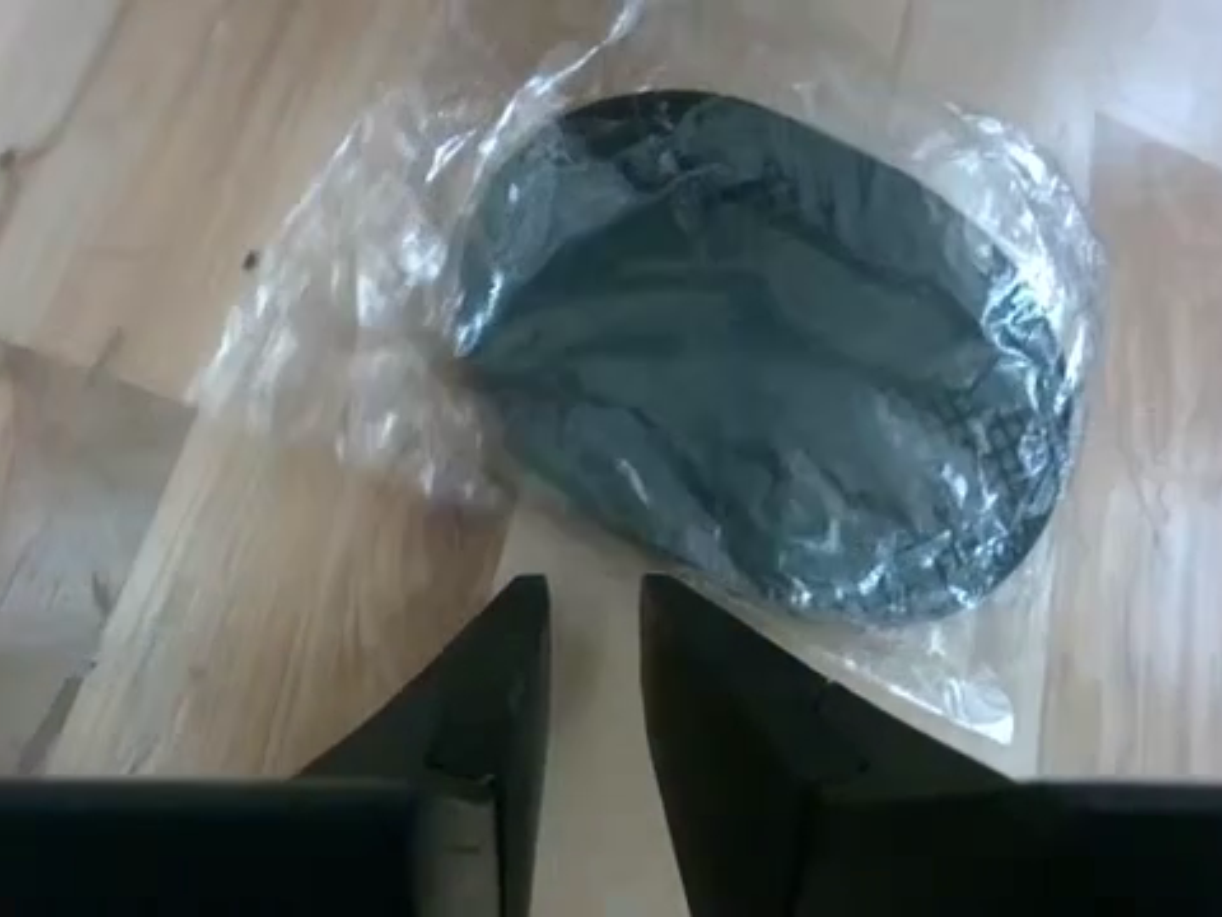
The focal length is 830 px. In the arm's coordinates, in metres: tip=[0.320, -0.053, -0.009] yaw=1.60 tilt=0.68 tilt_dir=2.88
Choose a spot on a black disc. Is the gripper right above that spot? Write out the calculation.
Black disc: pixel (759, 347)
Going straight down, the gripper lands at: (597, 613)
Gap right in the picture ≈ 0.024 m
Gap up in the picture ≈ 0.039 m
Picture right, in the arm's axes = (cos(yaw), sin(yaw)) = (cos(1.60), sin(1.60)) = (-0.029, 1.000)
Picture up, in the arm's axes = (-sin(yaw), cos(yaw)) = (-1.000, -0.029)
Move = gap right × picture right + gap up × picture up = 0.024 × (-0.029, 1.000) + 0.039 × (-1.000, -0.029) = (-0.040, 0.023) m
Goal = tip + move = (0.320, -0.053) + (-0.040, 0.023) = (0.280, -0.030) m
Distance to move = √((-0.040)² + 0.023²) = 0.046 m
Lined up (within 0.02 m)? 0.046 ≥ 0.02, so no
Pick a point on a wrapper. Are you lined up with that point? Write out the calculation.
Wrapper: pixel (681, 281)
Going straight down, the gripper lands at: (597, 613)
Gap right in the picture ≈ 0.011 m
Gap up in the picture ≈ 0.049 m
Picture right, in the arm's axes = (cos(yaw), sin(yaw)) = (cos(1.60), sin(1.60)) = (-0.029, 1.000)
Picture up, in the arm's axes = (-sin(yaw), cos(yaw)) = (-1.000, -0.029)
Move = gap right × picture right + gap up × picture up = 0.011 × (-0.029, 1.000) + 0.049 × (-1.000, -0.029) = (-0.049, 0.010) m
Goal = tip + move = (0.320, -0.053) + (-0.049, 0.010) = (0.271, -0.043) m
Distance to move = √((-0.049)² + 0.010²) = 0.050 m
Lined up (within 0.02 m)? 0.050 ≥ 0.02, so no
